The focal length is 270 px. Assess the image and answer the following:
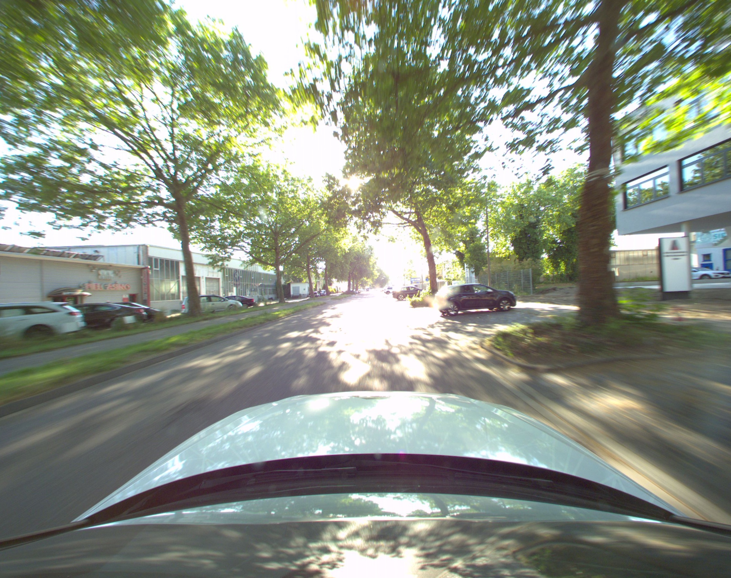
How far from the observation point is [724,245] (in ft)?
62.7

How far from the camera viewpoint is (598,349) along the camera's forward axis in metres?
4.87

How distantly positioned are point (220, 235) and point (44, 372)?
70.3 feet

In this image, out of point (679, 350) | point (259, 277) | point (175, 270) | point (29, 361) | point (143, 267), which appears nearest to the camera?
point (679, 350)

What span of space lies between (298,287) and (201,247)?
45.2m

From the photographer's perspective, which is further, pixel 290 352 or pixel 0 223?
pixel 0 223

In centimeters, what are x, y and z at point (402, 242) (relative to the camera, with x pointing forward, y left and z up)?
(2514, -291, 403)

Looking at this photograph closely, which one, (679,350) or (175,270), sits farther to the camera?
(175,270)

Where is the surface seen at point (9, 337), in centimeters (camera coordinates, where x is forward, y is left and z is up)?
(785, 1035, -142)

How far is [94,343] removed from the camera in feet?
26.3

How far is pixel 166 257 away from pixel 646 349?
40.8 meters

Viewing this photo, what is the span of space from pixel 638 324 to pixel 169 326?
15374 millimetres

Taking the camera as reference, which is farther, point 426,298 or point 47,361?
point 426,298

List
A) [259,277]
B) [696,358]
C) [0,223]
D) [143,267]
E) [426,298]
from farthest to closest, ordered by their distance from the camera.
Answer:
1. [259,277]
2. [143,267]
3. [426,298]
4. [0,223]
5. [696,358]

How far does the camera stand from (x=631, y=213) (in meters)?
18.7

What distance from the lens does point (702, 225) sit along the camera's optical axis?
16951mm

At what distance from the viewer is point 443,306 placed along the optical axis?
43.6ft

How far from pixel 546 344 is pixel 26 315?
1547cm

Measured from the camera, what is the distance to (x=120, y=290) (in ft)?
87.5

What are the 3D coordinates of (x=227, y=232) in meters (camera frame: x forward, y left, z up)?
(24.54, 12.85, 4.87)

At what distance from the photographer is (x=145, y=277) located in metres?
29.0

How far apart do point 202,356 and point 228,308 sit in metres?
15.1

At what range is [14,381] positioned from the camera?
4358mm
